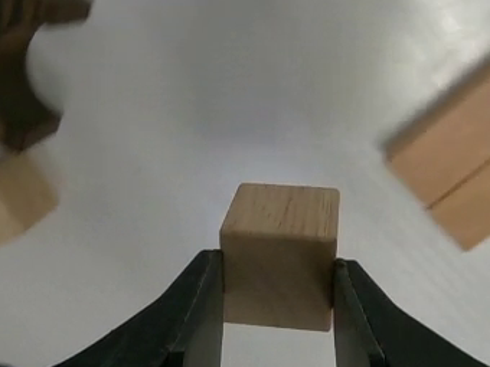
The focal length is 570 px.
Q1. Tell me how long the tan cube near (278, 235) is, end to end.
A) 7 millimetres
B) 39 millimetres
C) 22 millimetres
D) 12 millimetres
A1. B) 39 millimetres

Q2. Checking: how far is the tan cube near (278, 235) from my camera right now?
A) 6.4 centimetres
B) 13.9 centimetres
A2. B) 13.9 centimetres

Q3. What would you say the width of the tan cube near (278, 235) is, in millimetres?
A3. 27 millimetres

